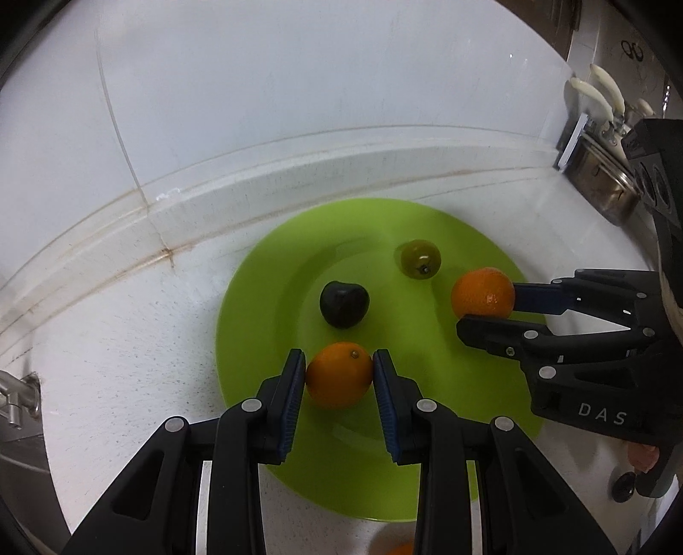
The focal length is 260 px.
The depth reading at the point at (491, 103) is 225 millimeters.
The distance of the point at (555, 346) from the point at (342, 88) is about 217 millimeters.
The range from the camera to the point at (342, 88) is 163 millimeters.
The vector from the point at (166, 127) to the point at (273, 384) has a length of 176 millimeters.
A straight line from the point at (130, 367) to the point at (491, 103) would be 450 millimeters long.
